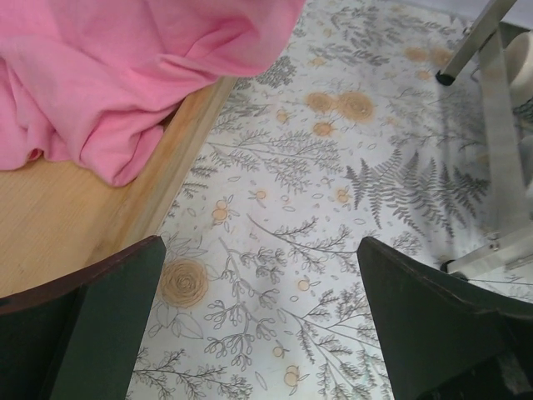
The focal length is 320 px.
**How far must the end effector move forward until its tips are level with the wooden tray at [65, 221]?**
7.2 centimeters

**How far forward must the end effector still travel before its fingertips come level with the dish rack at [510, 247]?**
3.6 centimeters

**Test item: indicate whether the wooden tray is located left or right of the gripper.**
left

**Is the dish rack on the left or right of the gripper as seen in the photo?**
right

